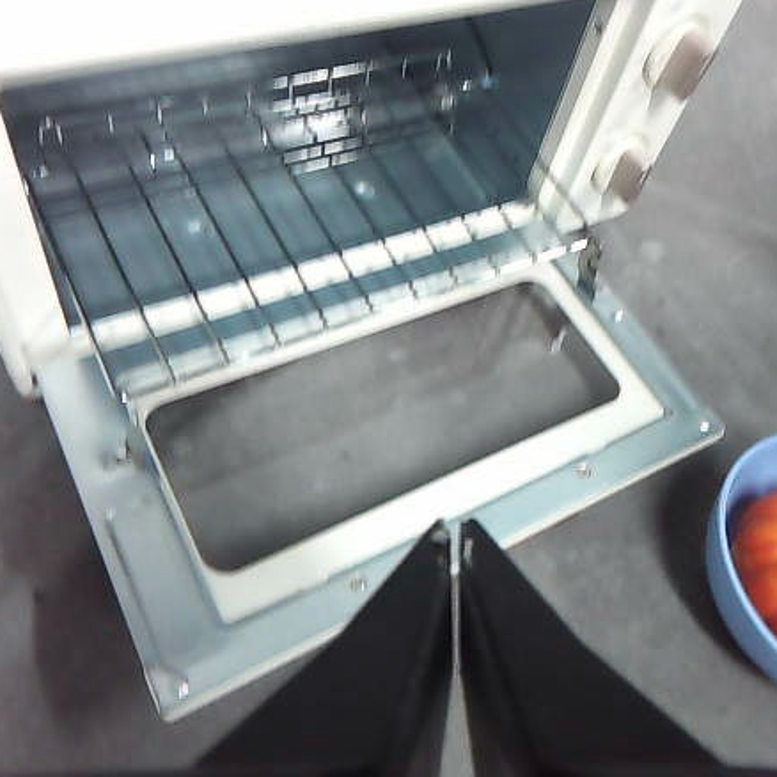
- side shift to align with the rack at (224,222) (metres; use signs: + is right): -0.132
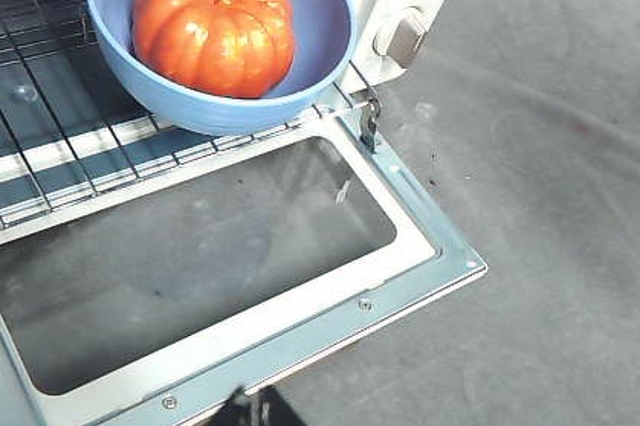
- side shift to align with the rack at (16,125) (metres; positive means right): -0.145
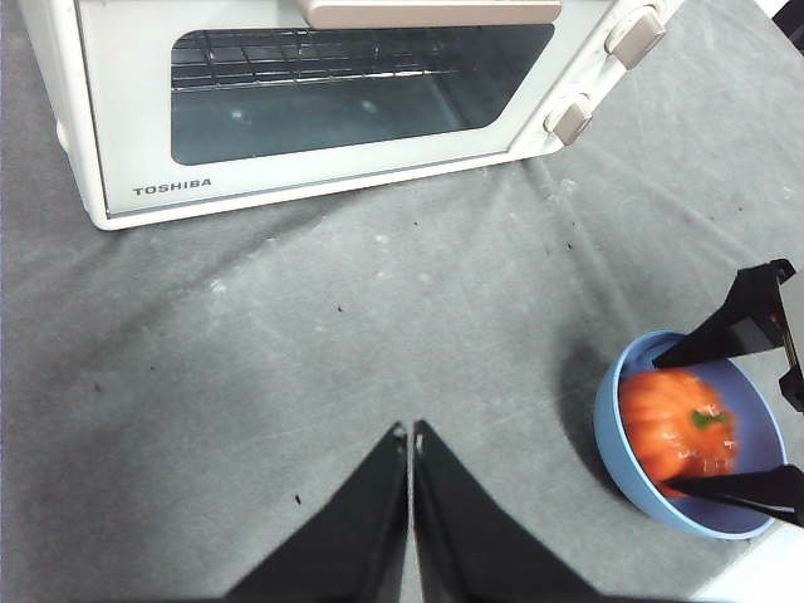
- side shift to align with the pumpkin (metres; use signs: + is right): 0.168
